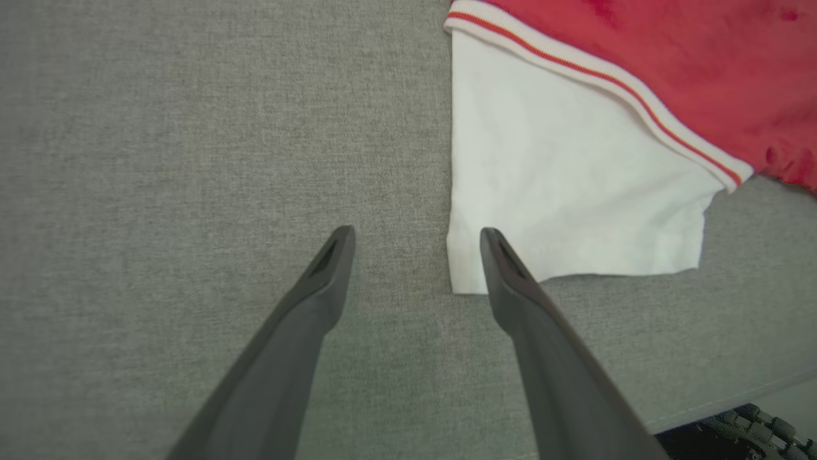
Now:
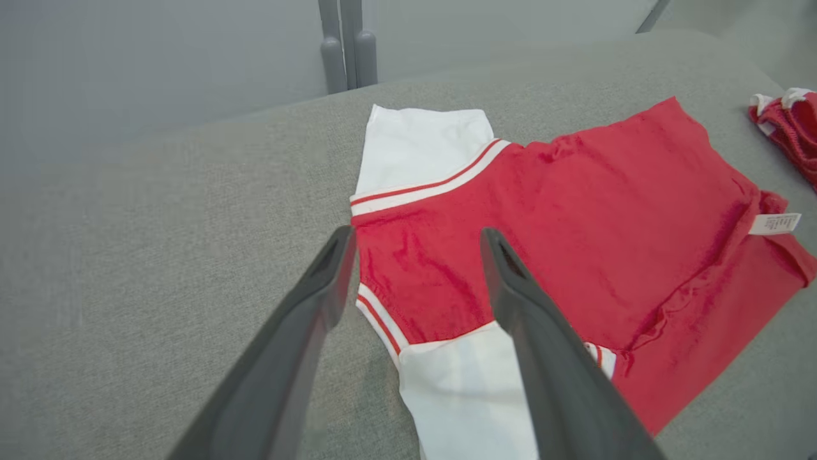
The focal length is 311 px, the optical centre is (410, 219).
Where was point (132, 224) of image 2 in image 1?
out of view
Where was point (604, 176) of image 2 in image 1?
out of view
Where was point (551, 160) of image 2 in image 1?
out of view
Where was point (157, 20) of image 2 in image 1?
out of view
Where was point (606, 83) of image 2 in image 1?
out of view
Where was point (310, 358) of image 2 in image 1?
on the gripper
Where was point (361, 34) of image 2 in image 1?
out of view
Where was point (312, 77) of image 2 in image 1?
out of view
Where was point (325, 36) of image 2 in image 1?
out of view
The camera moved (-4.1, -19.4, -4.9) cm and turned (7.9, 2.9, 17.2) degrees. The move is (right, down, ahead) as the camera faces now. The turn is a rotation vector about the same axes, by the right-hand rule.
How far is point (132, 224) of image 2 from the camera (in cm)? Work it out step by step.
Same point in image 1: out of view, so can't triangulate
Estimated depth: about 24.8 cm
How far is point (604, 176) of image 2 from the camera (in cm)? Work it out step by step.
Same point in image 1: out of view, so can't triangulate
Estimated depth: about 30.3 cm
